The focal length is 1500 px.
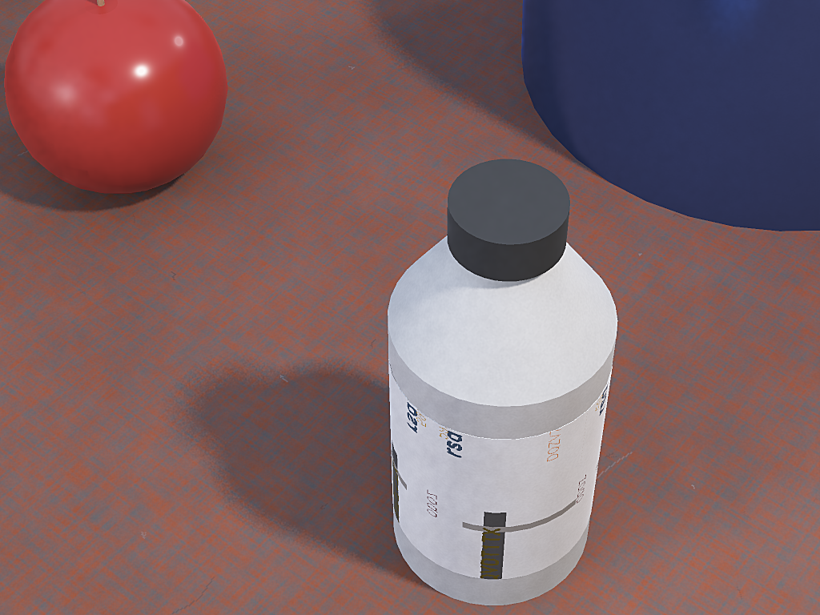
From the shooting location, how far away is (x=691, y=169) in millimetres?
543

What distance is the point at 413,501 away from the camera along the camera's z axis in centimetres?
43.1

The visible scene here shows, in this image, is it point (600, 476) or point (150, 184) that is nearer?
point (600, 476)

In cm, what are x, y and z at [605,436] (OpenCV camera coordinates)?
(6.4, 4.2, 49.3)

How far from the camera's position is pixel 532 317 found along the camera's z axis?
0.37 m

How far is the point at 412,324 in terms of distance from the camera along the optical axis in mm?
387

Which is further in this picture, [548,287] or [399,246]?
[399,246]

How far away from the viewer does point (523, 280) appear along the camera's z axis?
1.215 feet

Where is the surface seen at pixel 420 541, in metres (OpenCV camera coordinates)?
(0.003, 0.069, 0.442)

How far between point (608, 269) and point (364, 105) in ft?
0.42

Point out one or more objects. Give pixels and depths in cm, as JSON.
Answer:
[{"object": "bottle", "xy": [498, 391], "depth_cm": 37.8}]

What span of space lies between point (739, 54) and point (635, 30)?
0.123 ft

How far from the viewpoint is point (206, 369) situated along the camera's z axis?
1.684ft

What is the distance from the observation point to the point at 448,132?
23.35 inches

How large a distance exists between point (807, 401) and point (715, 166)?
92mm

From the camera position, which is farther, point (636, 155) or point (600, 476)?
point (636, 155)

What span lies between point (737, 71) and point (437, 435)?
186 mm

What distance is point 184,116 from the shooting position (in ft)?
1.74
